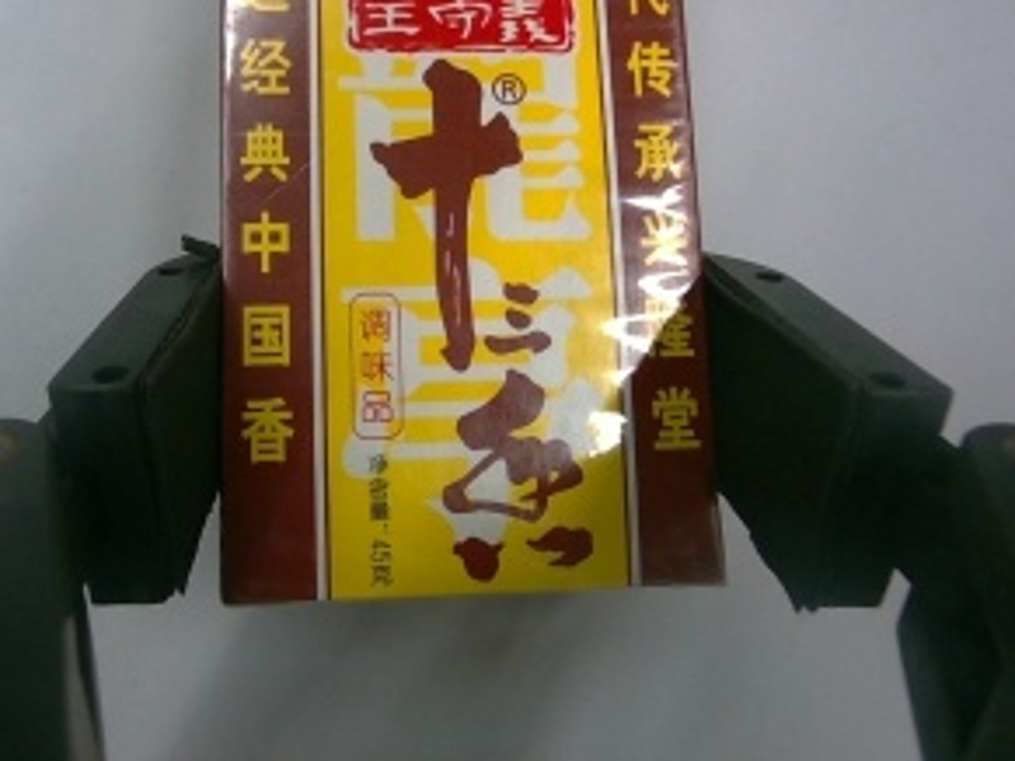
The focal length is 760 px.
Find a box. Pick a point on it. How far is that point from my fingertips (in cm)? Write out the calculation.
Where the fingertips would meet: at (444, 309), depth ≈ 10.8 cm
Box: at (465, 448), depth ≈ 8.2 cm
Forward = object depth - fingertip depth = 8.2 - 10.8 = -2.6 cm
Right of the fingertips ≈ 0.1 cm
Down from the fingertips ≈ 1.6 cm
Distance = sqrt(forward^2 + right^2 + down^2) = sqrt((-2.6)^2 + 0.1^2 + 1.6^2) = 3.1 cm
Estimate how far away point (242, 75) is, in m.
0.086
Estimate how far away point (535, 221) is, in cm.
8.6
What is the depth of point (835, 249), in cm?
13.0
